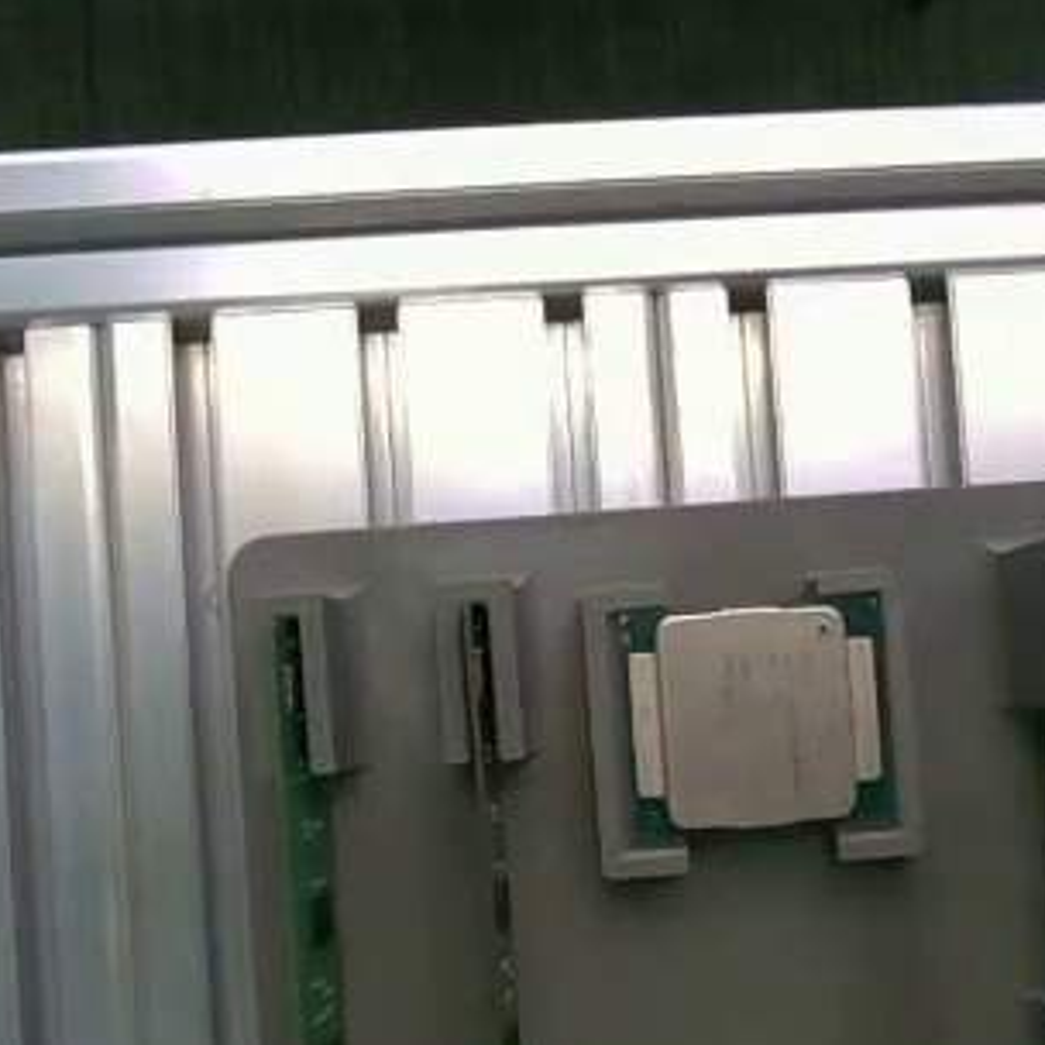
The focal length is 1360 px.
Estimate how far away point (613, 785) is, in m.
0.271
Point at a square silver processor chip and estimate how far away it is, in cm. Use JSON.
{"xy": [754, 678], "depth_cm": 26.9}
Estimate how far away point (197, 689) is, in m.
0.288
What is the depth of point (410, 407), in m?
0.290
